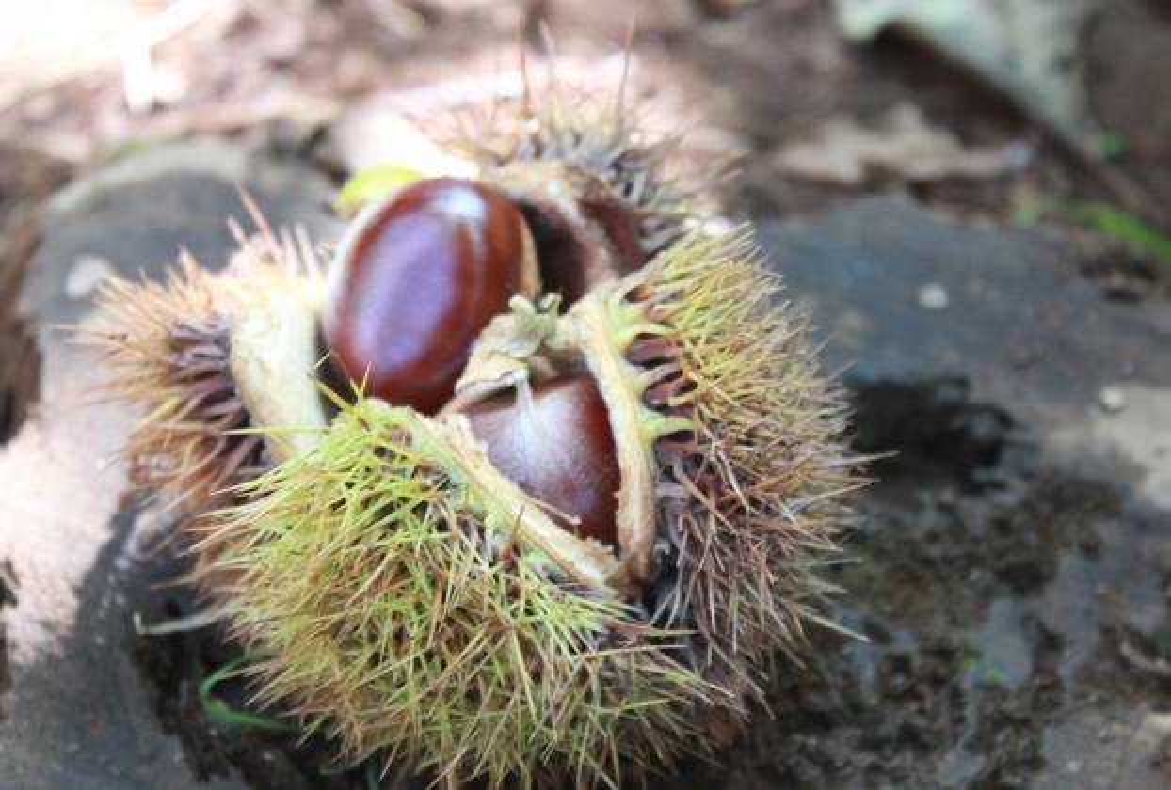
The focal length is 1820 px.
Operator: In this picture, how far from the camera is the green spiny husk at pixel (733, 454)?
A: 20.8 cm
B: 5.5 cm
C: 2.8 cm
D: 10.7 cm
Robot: A
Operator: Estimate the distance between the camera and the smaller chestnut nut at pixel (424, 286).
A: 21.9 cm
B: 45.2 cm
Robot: A
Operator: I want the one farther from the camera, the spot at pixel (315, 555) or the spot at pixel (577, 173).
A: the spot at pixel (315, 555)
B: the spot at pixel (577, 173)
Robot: B
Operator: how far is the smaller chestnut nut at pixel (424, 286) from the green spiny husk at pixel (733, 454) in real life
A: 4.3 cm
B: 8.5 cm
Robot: A
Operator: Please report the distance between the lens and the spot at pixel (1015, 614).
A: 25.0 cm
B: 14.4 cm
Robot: A
